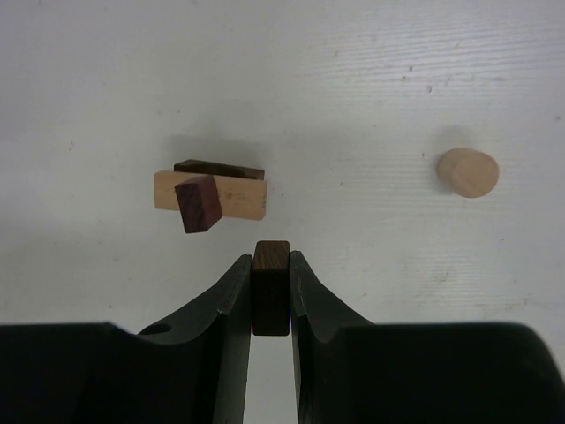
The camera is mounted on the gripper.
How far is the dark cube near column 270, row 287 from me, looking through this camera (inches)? Estimated at 5.2in.
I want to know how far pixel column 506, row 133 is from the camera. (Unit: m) That's 0.234m.
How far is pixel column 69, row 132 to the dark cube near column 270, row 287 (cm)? Somewhere around 23.9cm.
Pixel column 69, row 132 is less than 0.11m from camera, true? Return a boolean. false
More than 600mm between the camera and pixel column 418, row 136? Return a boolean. false
